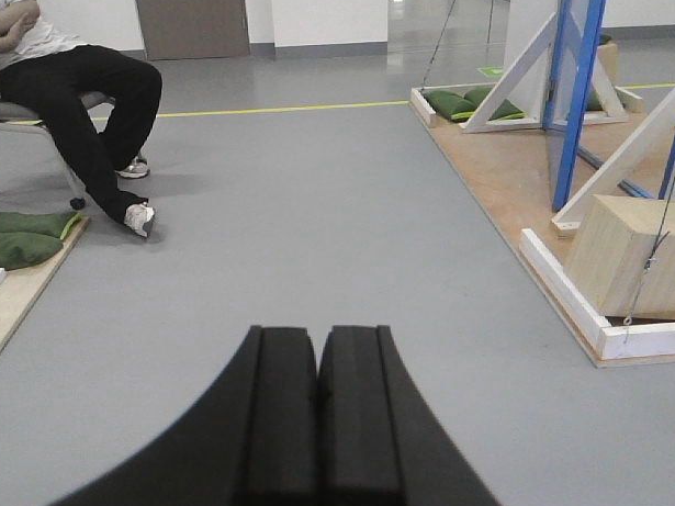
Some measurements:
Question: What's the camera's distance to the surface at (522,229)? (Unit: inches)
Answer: 69.8 in

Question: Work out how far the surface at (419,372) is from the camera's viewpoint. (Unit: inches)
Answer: 53.3 in

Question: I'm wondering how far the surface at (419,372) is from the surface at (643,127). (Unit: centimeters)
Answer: 107.7 cm

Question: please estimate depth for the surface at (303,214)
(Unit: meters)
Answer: 2.121 m

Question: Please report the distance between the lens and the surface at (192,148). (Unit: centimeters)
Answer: 280.9 cm

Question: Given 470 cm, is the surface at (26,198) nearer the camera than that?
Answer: yes

